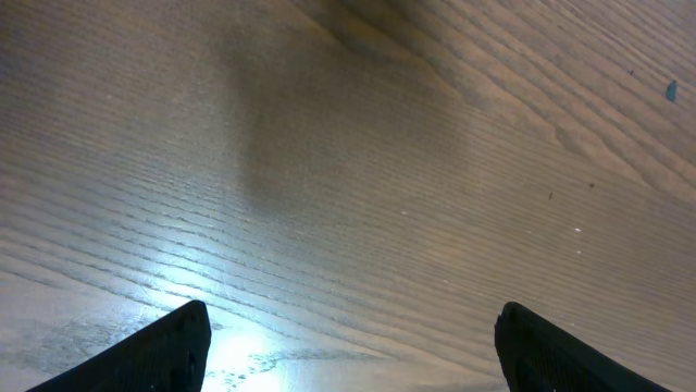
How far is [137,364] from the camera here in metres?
0.066

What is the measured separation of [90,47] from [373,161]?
0.164 metres

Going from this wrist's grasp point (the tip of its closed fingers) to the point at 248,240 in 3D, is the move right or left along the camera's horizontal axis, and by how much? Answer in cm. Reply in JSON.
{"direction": "left", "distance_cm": 6.0}

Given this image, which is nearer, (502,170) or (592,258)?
(502,170)

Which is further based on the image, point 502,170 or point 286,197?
point 502,170

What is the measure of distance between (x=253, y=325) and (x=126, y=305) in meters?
0.071

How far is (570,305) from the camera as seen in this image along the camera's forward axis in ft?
0.904

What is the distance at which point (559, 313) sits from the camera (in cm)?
27.4

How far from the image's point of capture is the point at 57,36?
0.577 feet

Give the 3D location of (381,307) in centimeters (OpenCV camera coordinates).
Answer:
(2.0, 7.4, 23.6)

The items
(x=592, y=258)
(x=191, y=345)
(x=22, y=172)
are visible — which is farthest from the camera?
(x=592, y=258)

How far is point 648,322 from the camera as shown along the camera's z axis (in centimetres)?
29.9

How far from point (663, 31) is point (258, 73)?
1.019 feet

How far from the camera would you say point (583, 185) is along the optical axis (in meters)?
0.268

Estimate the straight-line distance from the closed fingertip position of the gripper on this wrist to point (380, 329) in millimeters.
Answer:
153

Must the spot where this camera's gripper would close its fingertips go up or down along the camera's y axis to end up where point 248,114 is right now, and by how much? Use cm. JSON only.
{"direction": "up", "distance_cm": 8.1}

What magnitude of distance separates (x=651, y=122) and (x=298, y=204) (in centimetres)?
28.6

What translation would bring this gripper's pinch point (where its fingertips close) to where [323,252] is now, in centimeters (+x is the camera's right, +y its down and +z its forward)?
(-1.6, 0.1, 12.7)

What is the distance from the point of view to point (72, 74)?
17.9 cm

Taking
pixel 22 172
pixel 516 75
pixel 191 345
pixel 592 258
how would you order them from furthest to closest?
pixel 592 258 > pixel 516 75 > pixel 22 172 > pixel 191 345

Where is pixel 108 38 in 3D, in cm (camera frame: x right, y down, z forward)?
(-12.6, -8.2, 18.2)

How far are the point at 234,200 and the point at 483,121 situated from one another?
0.171 m

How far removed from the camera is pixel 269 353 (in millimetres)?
220

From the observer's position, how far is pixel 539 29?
245 mm

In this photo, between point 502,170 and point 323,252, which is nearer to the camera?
point 323,252

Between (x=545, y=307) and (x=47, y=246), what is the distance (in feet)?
1.071

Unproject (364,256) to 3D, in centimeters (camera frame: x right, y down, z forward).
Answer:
(0.9, 3.9, 22.9)
